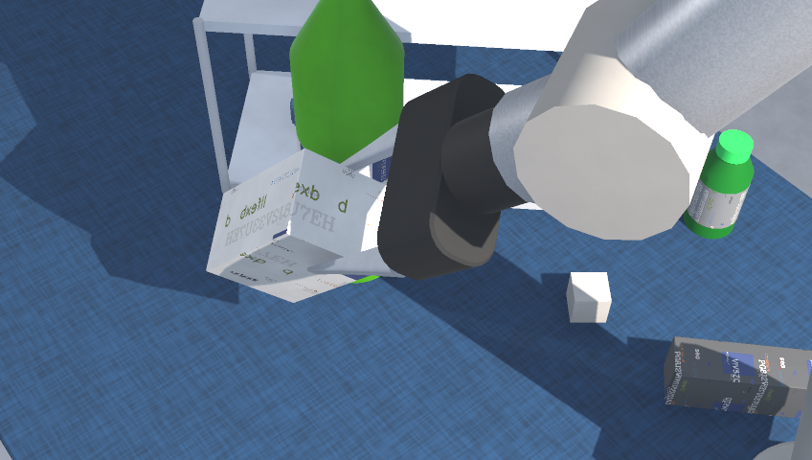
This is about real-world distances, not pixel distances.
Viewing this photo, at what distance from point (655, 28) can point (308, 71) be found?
34.8cm

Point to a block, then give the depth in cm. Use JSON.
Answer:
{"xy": [588, 297], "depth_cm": 92.4}

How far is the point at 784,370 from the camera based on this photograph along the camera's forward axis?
0.863 meters

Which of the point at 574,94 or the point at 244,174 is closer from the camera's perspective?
the point at 574,94

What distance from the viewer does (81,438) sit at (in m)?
0.864

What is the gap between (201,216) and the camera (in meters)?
1.018

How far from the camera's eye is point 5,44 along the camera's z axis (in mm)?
1174

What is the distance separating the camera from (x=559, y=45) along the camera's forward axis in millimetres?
875

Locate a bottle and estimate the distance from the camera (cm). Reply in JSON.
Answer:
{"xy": [721, 186], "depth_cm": 95.7}

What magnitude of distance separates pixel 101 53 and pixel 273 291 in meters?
0.453

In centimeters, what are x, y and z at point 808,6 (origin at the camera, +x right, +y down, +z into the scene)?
(17.1, -9.5, 45.4)

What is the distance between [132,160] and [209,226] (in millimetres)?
121

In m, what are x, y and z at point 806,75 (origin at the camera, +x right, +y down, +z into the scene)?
(0.801, -0.309, 2.142)

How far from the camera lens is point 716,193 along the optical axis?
964mm

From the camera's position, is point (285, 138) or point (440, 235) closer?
point (440, 235)

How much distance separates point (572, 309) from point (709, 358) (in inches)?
4.95

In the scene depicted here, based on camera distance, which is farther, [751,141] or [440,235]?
[751,141]

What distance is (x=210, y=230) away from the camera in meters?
1.007

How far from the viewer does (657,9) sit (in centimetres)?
51.0
